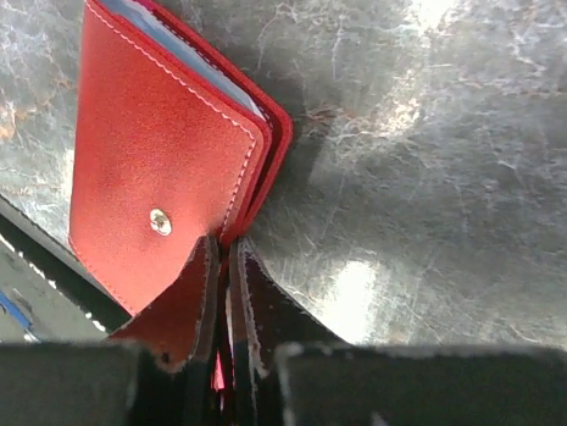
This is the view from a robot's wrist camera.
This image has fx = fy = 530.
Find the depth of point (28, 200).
25.7 centimetres
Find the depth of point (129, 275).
18.1 centimetres
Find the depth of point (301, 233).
15.0 centimetres
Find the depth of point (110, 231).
17.9 centimetres
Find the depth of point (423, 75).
11.0 centimetres
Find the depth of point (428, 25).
10.6 centimetres
